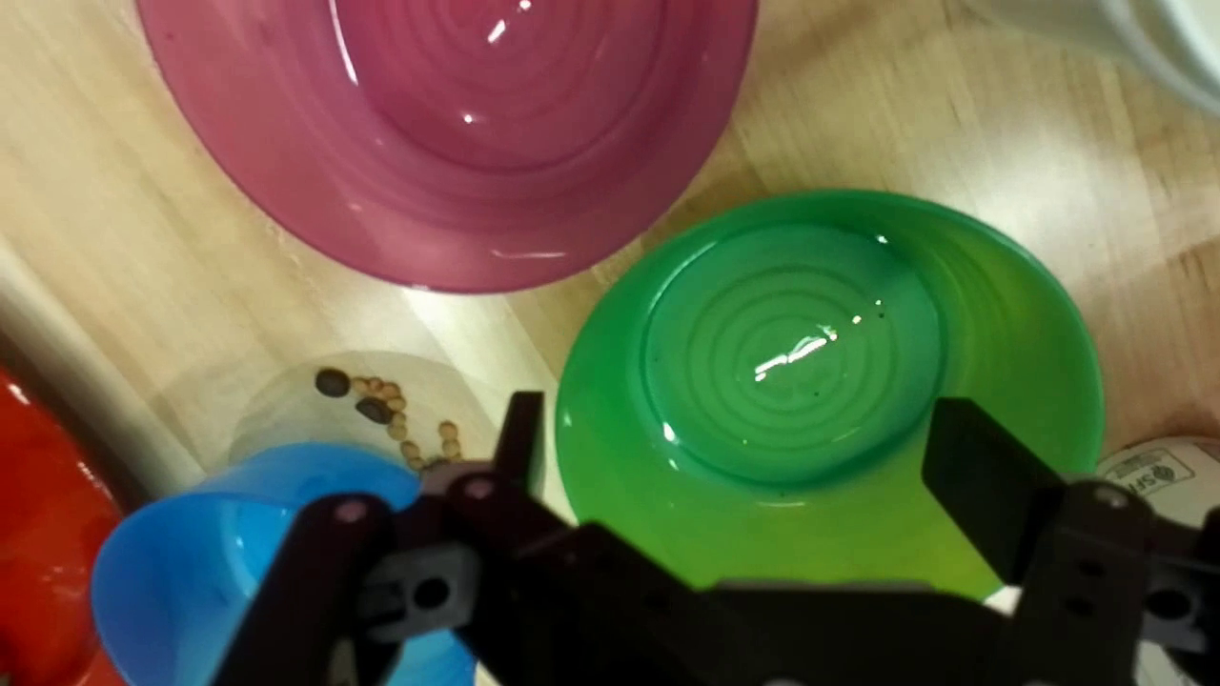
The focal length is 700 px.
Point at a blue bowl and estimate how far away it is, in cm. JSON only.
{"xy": [181, 562], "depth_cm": 22.9}
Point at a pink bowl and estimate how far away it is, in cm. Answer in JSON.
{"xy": [477, 219], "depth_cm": 17.5}
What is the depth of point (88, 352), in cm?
22.5
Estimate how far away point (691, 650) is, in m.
0.073
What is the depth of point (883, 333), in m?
0.191
